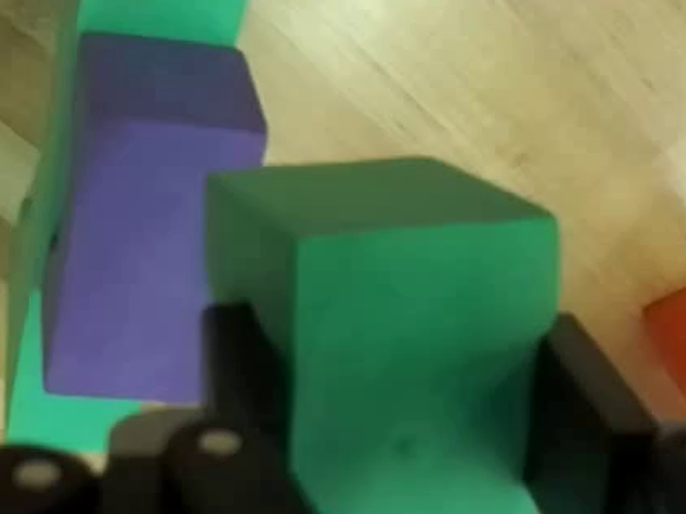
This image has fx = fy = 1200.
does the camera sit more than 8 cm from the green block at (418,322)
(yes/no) yes
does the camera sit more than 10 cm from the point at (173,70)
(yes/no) yes
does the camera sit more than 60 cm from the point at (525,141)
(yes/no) no
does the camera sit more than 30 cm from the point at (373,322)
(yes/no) no
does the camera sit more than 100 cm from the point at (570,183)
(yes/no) no
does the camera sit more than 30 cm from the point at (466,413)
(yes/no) no
